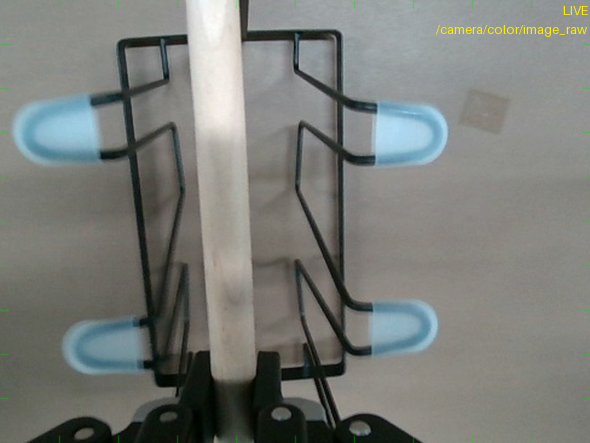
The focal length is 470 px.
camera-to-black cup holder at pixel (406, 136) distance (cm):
14.8
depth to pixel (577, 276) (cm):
34.3
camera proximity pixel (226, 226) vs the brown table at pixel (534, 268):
pixel (226, 226)
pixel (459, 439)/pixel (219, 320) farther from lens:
pixel (459, 439)
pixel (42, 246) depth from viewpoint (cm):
29.7
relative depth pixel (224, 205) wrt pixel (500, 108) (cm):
-18.1
